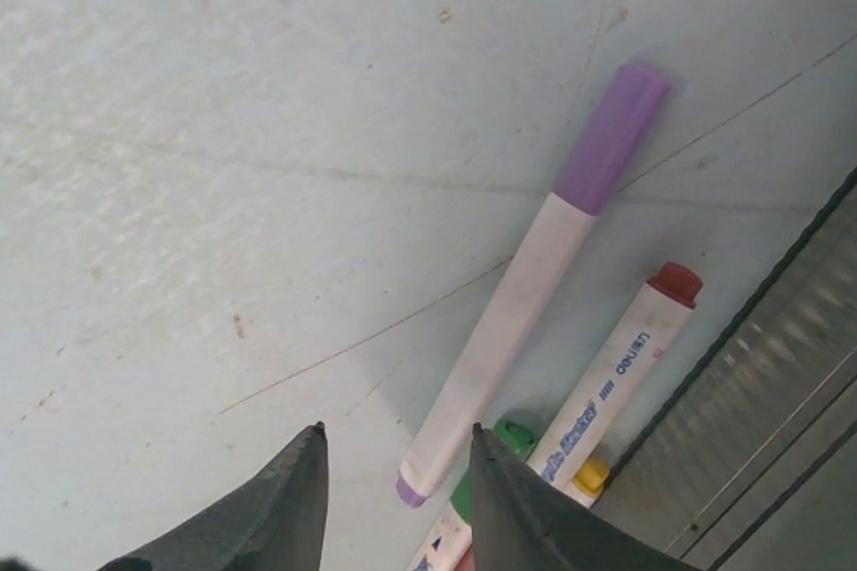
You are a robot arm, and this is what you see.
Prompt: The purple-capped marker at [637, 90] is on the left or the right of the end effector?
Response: Right

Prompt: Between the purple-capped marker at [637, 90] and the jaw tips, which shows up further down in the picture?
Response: The jaw tips

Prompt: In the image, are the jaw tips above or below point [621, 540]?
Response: Above

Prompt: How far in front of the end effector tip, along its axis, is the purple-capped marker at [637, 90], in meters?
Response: 0.049 m

